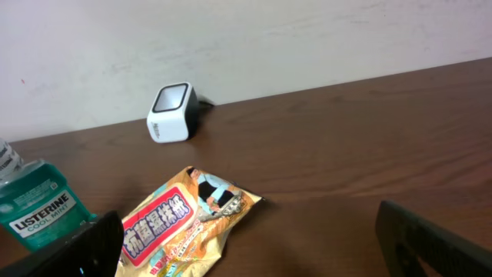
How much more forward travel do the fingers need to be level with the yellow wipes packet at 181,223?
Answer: about 13.0 cm
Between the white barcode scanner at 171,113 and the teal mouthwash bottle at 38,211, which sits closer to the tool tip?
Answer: the teal mouthwash bottle
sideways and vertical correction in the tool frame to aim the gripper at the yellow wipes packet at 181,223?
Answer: left by 6.7 cm and down by 12.2 cm
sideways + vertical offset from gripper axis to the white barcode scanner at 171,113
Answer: left by 14.8 cm and down by 9.2 cm
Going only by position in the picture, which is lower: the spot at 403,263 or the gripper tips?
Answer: the spot at 403,263
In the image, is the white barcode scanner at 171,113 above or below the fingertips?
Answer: above
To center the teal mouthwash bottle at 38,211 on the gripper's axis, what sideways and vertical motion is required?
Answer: left by 21.8 cm and down by 11.0 cm
